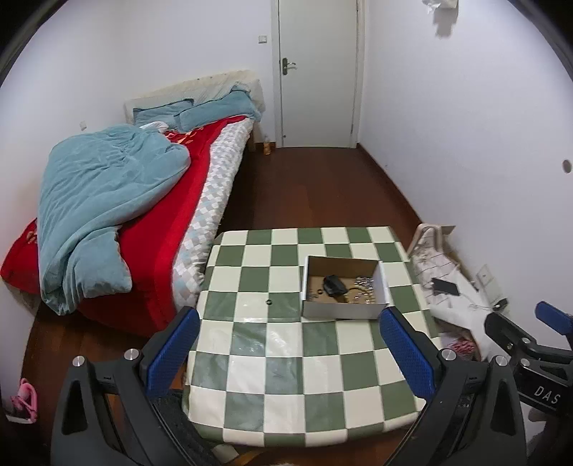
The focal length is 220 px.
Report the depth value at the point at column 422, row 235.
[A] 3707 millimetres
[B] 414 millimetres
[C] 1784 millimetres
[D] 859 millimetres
D
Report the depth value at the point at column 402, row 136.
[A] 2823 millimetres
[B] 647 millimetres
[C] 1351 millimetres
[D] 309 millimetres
C
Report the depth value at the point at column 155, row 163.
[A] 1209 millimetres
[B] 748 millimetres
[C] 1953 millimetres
B
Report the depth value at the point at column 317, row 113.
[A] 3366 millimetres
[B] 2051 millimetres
B
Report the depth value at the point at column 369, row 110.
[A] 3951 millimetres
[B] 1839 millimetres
B
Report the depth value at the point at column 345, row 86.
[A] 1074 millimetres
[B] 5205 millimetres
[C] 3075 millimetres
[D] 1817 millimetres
D
